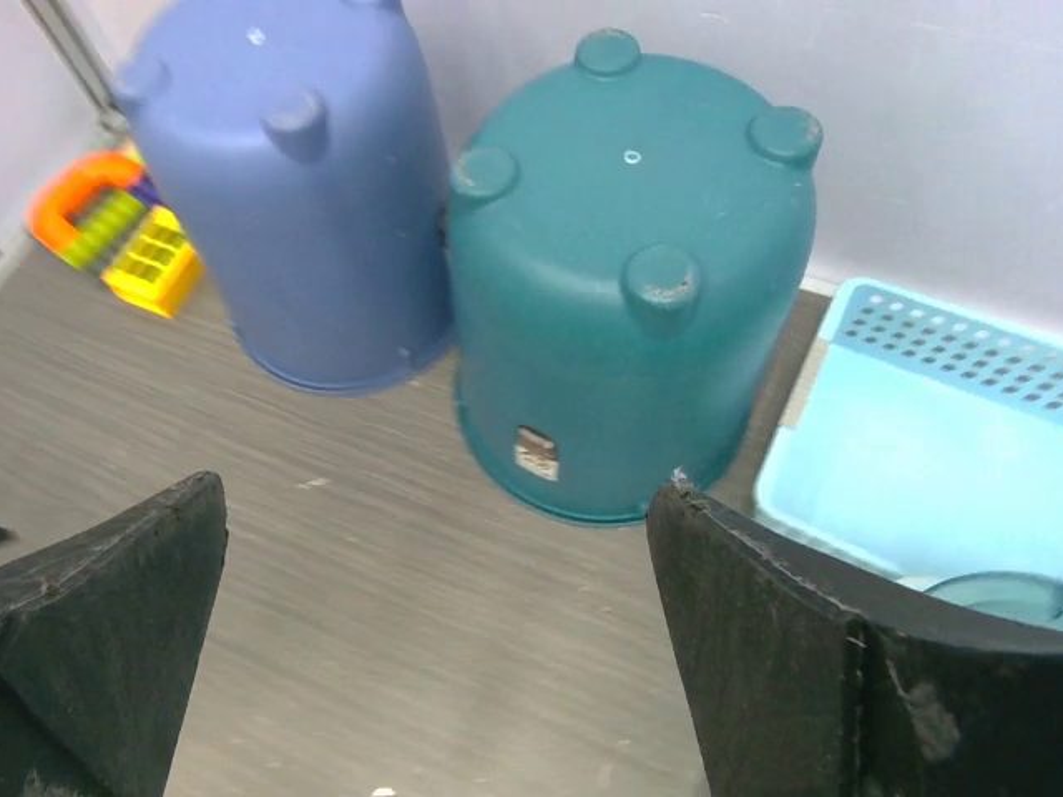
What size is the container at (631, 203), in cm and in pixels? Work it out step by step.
Actual size ≈ 32.3 cm
Opposite edges: (522, 500), (688, 61)
Size in the image = √((688 − 522)² + (500 − 61)²) = 469 px
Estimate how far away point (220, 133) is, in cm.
42.1
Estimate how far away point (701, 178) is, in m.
0.36
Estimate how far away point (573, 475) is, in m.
0.50
